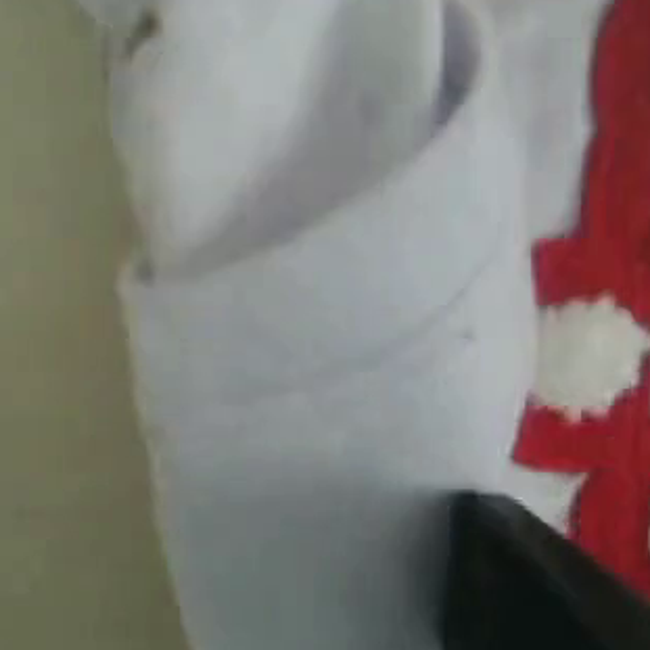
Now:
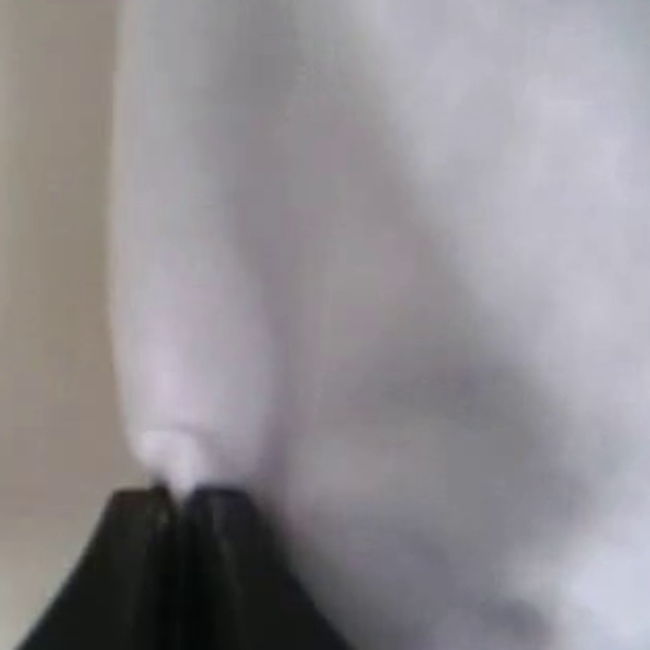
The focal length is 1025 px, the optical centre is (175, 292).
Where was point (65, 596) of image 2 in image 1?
on the gripper
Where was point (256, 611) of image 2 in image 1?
on the gripper
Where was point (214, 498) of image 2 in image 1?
on the gripper
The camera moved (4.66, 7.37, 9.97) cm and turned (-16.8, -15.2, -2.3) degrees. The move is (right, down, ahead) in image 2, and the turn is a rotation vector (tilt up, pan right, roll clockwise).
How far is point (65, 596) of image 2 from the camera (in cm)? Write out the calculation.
Same point in image 1: it moves with the camera, so can't triangulate
Estimated depth ≈ 9.0 cm
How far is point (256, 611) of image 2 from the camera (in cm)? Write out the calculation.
Same point in image 1: it moves with the camera, so can't triangulate
Estimated depth ≈ 8.8 cm
